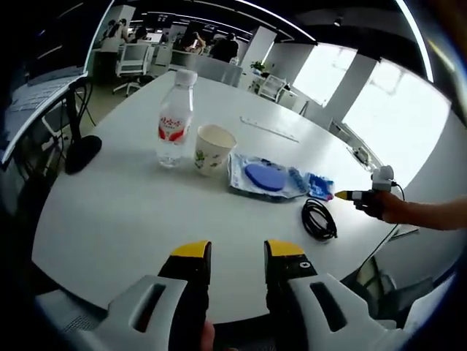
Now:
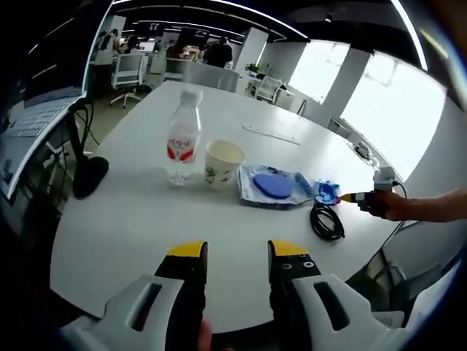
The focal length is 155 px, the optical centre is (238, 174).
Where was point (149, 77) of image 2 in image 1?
[154, 68]
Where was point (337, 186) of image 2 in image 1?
[331, 183]
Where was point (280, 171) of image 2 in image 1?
[274, 164]
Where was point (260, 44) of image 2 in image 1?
[267, 44]
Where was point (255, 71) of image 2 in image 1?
[259, 69]
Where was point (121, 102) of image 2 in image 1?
[124, 91]
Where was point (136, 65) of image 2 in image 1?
[142, 55]
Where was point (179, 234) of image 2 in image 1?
[162, 215]
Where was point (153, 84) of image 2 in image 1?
[157, 75]
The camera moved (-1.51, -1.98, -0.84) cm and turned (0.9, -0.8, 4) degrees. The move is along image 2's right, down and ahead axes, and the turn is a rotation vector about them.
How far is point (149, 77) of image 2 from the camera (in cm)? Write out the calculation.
Same point in image 1: (154, 68)
Lens distortion: too large to triangulate
Depth ≈ 314.9 cm
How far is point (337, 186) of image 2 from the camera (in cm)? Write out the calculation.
Same point in image 1: (331, 183)
Lens distortion: too large to triangulate
Depth ≈ 42.7 cm
